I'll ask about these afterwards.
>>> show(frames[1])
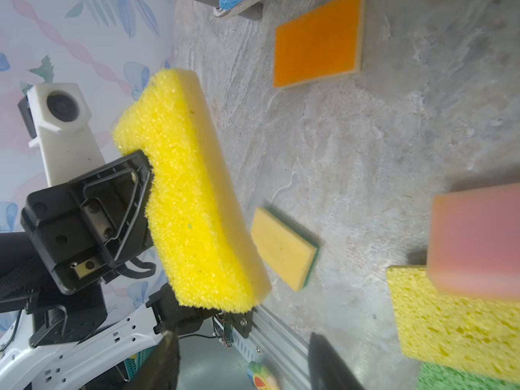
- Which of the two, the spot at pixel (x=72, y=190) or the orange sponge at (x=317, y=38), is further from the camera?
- The orange sponge at (x=317, y=38) is further.
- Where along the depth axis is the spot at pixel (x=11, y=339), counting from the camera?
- That's 27.1 cm.
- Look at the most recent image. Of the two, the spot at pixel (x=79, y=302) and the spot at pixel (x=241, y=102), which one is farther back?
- It would be the spot at pixel (x=241, y=102).
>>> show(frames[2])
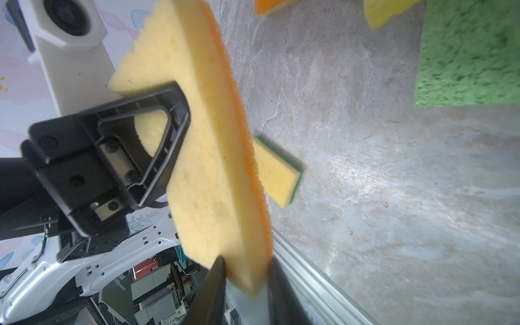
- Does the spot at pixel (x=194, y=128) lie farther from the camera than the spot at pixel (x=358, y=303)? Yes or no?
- No.
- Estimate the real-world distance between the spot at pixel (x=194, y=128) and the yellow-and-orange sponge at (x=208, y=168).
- 1.8 cm or so.
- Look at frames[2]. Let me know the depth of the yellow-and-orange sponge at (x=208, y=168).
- Around 8.3 cm.
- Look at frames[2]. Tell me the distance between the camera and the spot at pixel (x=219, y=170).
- About 7.8 cm.
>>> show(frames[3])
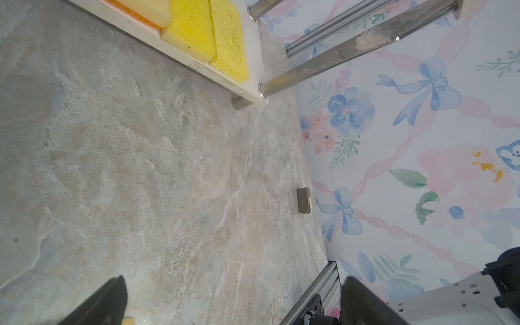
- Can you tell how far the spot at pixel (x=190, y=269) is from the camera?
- I'd say 28.5 cm.
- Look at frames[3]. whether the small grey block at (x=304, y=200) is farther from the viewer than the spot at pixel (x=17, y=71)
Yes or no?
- Yes.
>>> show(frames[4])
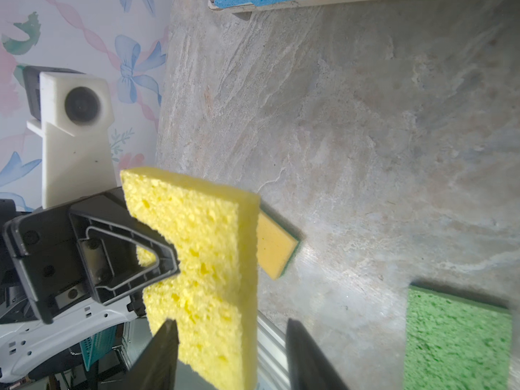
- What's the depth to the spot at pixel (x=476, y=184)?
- Roughly 24.6 cm.
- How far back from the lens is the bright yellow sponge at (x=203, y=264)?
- It's 10.9 cm away.
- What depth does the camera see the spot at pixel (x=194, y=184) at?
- Close to 10.3 cm.
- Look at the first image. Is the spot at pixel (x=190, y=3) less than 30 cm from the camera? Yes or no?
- No.
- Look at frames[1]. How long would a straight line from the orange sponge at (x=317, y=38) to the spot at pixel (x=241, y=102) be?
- Around 17.5 cm, point to point.
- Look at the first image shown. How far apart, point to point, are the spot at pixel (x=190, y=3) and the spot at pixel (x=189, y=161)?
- 55.9 cm
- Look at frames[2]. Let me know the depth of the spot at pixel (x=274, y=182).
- That's 30.1 cm.
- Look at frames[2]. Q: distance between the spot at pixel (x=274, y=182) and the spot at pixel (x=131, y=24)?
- About 55.9 cm apart.
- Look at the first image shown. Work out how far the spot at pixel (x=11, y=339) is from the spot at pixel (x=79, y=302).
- 11.3 cm or so.
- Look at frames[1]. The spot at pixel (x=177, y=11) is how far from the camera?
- Depth: 58.3 cm.
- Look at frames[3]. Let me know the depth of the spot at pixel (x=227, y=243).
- It's roughly 35.6 cm from the lens.
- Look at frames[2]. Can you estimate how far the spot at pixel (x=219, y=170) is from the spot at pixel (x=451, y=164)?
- I'd say 18.9 cm.
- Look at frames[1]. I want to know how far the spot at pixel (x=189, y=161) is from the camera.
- 12.3 cm.
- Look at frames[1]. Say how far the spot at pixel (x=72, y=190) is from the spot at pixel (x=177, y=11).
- I get 56.9 cm.
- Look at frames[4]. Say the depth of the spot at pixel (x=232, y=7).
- About 33.9 cm.
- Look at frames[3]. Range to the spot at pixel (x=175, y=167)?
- 29.7 cm from the camera.
